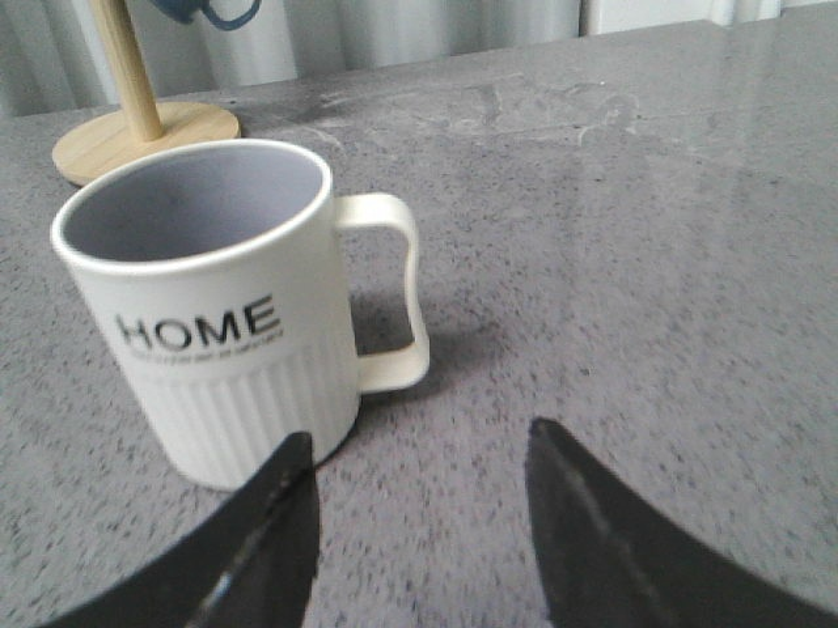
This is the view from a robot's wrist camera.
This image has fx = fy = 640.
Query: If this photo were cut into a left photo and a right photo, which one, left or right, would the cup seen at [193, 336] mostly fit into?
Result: left
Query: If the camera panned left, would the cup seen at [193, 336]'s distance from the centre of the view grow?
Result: no
